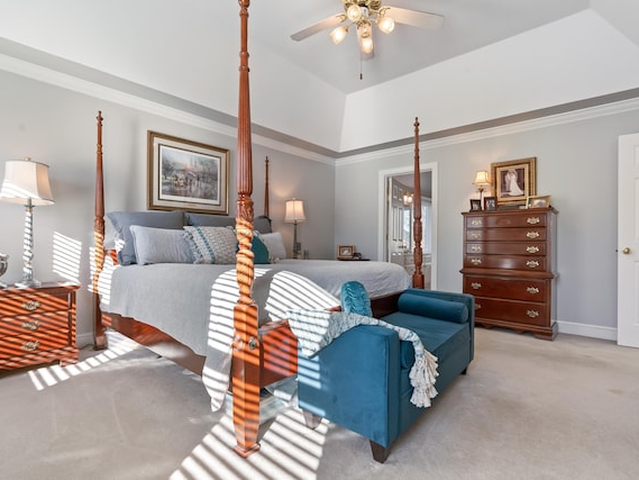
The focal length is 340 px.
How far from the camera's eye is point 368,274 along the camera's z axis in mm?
2557

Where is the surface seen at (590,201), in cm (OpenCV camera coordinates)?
(297, -42, 377)

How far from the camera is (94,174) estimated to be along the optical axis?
324 centimetres

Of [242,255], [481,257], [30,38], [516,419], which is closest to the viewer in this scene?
[242,255]

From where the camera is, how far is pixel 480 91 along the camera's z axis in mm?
3947

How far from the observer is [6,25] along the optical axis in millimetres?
2434

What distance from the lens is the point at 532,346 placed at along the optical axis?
3357 mm

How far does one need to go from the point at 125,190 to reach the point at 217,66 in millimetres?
1576

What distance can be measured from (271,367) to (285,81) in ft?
11.2

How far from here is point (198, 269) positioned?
2185 mm

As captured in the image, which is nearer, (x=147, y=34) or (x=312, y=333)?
(x=312, y=333)

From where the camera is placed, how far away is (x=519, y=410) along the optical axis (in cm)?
207

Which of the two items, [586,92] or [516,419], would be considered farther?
[586,92]

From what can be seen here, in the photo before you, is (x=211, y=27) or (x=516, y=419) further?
(x=211, y=27)

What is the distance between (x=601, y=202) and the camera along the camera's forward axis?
3.71 meters

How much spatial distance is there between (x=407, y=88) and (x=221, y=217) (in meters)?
2.83

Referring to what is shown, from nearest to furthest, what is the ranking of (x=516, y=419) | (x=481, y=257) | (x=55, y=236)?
1. (x=516, y=419)
2. (x=55, y=236)
3. (x=481, y=257)

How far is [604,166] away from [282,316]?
3918 mm

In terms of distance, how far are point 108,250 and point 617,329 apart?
16.8 ft

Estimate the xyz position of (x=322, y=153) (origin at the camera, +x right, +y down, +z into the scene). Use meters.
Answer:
(0.05, -1.41, 5.57)

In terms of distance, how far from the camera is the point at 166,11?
288 cm

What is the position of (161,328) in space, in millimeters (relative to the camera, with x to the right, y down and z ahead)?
(-1013, 567, 2180)

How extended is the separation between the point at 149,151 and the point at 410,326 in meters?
3.10
